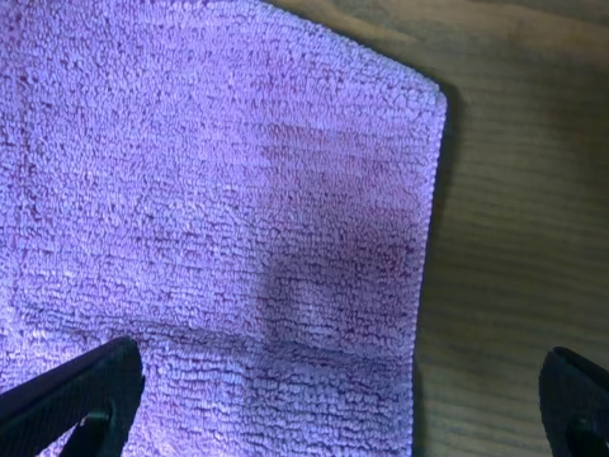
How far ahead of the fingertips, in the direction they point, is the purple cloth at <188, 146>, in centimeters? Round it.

8 cm

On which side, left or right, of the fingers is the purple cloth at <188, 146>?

Left

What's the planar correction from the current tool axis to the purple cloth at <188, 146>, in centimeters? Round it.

Left 6 cm, up 4 cm

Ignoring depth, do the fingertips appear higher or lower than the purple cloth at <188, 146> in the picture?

Lower

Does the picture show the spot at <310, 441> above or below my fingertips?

Below

